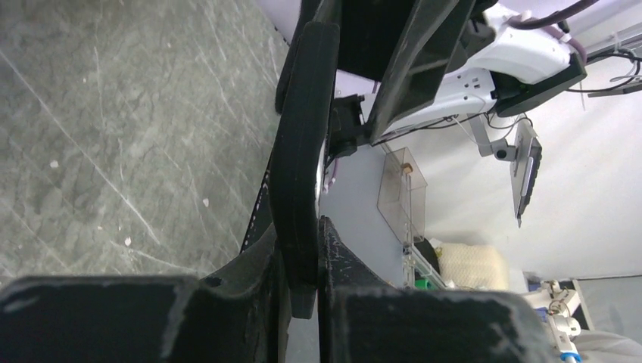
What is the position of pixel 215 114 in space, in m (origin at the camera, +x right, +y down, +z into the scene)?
(-0.151, -0.099, 0.469)

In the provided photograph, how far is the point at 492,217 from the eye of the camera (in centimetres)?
155.8

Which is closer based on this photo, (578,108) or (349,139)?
(349,139)

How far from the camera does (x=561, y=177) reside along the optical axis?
1.273 m

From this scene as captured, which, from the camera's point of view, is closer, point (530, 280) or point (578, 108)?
point (578, 108)

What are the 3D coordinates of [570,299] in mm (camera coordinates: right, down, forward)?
(585, 270, 755)

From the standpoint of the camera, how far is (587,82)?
28.39 inches

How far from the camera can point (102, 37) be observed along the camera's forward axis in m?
0.363

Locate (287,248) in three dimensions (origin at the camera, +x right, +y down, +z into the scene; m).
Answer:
(-0.009, 0.017, 0.085)

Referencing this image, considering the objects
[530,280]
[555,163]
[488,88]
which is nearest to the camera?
[488,88]

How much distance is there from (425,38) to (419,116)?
0.385 meters

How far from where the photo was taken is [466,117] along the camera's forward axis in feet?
2.718

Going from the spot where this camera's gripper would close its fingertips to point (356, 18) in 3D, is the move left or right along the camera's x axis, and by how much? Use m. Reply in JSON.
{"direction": "right", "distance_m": 0.027}

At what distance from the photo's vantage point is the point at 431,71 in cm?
17.8

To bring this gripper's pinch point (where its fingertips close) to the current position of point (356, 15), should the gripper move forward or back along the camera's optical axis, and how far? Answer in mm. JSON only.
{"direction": "forward", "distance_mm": 33}

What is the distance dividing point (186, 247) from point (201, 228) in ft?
0.103

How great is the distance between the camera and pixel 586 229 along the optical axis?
1601 millimetres

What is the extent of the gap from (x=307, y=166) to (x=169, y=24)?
47.7 cm

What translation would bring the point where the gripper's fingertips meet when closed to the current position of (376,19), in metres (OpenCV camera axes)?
(0.037, -0.108, 0.031)

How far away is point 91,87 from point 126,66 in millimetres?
54

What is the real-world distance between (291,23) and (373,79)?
58.7 centimetres

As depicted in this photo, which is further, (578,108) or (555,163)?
(555,163)

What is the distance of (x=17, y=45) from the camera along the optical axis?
0.967 ft

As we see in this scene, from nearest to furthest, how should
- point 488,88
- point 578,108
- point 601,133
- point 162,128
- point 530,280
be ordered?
point 162,128
point 488,88
point 578,108
point 601,133
point 530,280

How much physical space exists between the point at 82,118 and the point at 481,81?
50.1cm

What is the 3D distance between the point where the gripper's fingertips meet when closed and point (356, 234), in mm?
565

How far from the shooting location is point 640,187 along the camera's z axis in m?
1.292
